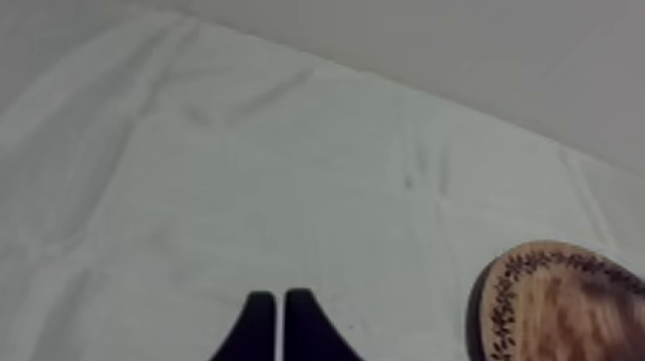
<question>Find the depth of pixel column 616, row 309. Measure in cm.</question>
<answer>Its depth is about 47.7cm.</answer>
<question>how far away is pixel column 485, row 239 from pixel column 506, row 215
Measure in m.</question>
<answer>My estimate is 0.058m.</answer>
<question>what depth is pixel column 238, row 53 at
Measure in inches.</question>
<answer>Looks like 24.2in.</answer>
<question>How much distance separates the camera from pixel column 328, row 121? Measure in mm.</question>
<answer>It's 566mm away.</answer>
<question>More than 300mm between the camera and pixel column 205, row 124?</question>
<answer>Yes</answer>
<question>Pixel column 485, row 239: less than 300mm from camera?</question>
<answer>No</answer>
